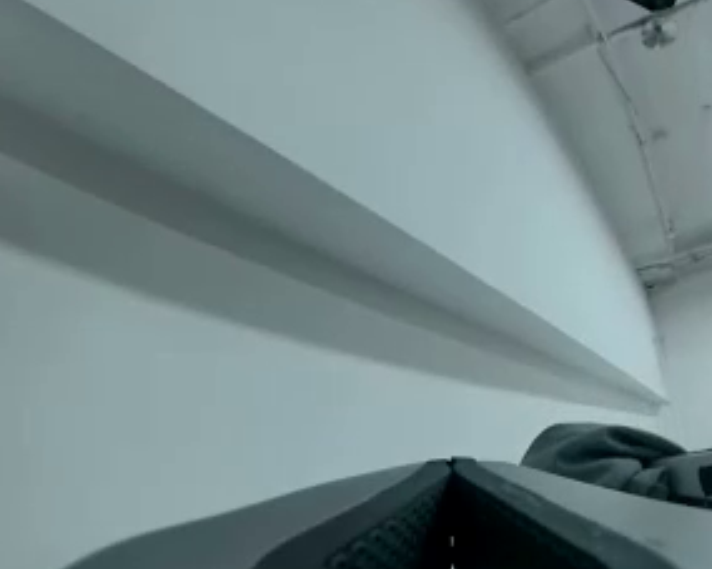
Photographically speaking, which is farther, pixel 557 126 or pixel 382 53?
pixel 557 126

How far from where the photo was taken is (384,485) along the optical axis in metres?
0.091

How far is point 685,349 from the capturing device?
334.1cm

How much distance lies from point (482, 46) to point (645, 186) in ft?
6.996

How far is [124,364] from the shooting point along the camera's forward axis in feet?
1.272

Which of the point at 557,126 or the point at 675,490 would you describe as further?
the point at 557,126

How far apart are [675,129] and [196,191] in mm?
3052

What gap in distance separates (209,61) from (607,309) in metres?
1.773

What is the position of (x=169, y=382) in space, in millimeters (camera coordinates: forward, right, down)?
(415, -212, 108)

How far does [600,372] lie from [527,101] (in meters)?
1.290

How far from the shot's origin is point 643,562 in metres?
0.043

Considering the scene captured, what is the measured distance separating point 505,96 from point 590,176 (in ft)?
5.488

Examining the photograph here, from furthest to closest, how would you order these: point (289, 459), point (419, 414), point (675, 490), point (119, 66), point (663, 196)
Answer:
point (663, 196), point (419, 414), point (289, 459), point (119, 66), point (675, 490)

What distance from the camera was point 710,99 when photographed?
1.700 metres

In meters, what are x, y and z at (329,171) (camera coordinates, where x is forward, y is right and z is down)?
(0.457, -0.034, -0.137)

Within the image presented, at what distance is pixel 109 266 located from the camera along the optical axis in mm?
403

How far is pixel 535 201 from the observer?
105.7 centimetres

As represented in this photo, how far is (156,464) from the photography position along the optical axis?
0.378m

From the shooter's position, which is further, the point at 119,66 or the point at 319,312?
the point at 319,312

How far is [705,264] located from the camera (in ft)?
10.922

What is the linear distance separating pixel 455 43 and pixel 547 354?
1.042 m

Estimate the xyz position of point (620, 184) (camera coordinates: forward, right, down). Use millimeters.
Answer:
(2397, 2000, -793)

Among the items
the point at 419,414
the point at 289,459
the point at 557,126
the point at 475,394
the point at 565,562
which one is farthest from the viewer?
the point at 557,126
